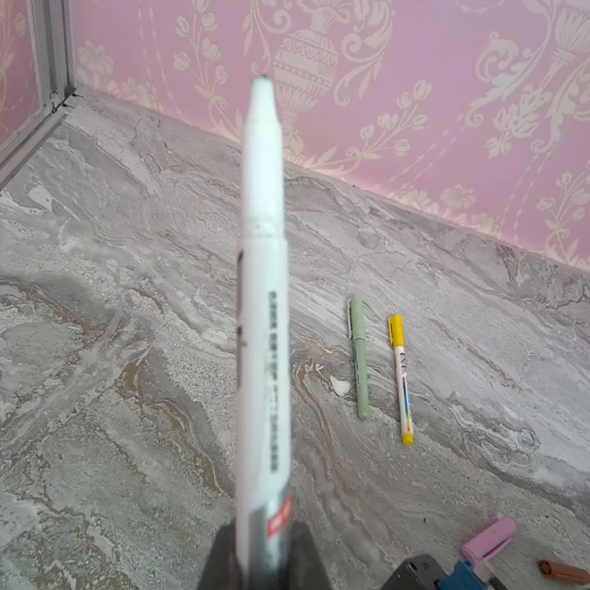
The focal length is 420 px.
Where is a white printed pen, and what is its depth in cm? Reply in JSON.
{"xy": [265, 415], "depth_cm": 7.9}
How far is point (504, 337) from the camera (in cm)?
52.1
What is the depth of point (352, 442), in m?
0.379
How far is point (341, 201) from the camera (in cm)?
59.2
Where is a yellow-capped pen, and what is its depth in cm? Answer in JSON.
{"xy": [394, 321], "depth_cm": 47.0}
